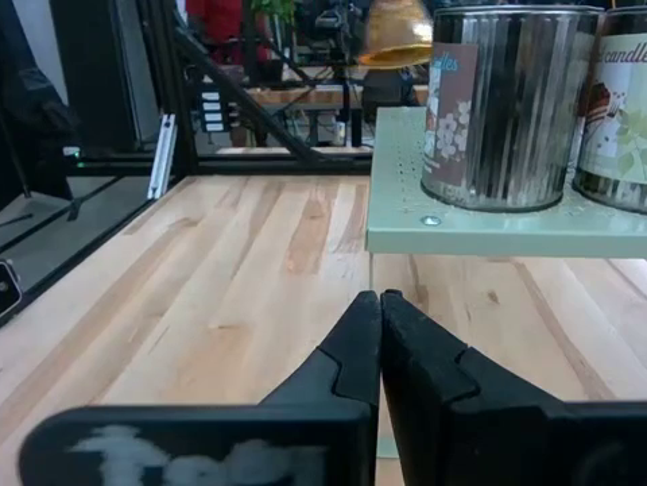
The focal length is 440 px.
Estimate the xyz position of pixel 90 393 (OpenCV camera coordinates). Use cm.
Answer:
(-16.8, 10.9, 32.5)

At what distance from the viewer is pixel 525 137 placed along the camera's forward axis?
0.193 metres

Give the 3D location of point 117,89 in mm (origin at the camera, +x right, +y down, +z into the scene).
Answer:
(-1327, -991, 2897)

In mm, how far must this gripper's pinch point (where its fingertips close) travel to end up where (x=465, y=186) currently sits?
124

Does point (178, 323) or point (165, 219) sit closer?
point (178, 323)

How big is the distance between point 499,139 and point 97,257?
0.472 metres

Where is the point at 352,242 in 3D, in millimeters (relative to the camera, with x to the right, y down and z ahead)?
(35, -1, 527)

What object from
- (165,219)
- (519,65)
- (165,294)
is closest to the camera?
(519,65)

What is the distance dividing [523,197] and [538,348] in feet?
0.620

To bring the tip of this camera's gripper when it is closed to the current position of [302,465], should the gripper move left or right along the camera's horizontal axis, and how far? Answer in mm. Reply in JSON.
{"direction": "left", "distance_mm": 18}

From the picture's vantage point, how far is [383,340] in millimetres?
90

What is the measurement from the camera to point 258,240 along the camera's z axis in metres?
0.542

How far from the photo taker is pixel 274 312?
405 millimetres

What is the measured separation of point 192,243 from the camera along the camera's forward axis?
54.1cm

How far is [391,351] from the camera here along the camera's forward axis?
0.293ft

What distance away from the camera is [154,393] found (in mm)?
323

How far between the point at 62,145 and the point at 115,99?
2404mm

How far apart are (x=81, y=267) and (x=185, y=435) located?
0.526m

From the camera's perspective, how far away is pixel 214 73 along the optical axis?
2.384 ft

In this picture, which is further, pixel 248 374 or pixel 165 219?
pixel 165 219

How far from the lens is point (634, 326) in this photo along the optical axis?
361mm

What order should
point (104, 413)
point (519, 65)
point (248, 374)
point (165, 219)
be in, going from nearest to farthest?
point (104, 413)
point (519, 65)
point (248, 374)
point (165, 219)

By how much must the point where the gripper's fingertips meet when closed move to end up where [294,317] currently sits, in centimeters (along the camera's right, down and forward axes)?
(-4.2, 4.8, 28.9)

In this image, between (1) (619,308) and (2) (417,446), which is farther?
(1) (619,308)

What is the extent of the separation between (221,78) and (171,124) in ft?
0.365

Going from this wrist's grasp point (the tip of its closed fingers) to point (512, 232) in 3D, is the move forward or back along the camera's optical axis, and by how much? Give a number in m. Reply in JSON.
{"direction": "forward", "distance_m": 0.081}

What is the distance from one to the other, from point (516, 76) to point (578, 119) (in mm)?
51
